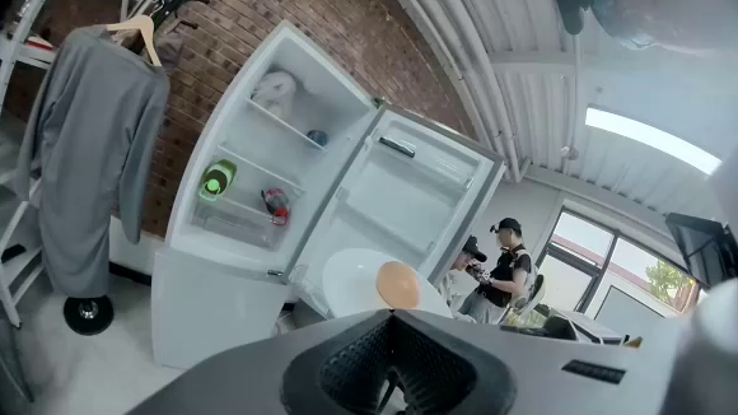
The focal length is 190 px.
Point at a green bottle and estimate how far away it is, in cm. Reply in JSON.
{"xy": [219, 176], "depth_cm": 52.3}
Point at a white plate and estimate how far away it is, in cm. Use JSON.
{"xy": [351, 269], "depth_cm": 20.1}
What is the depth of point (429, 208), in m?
0.600
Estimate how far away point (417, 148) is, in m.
0.628
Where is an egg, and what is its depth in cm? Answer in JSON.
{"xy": [397, 280], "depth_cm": 19.1}
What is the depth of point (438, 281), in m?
0.600
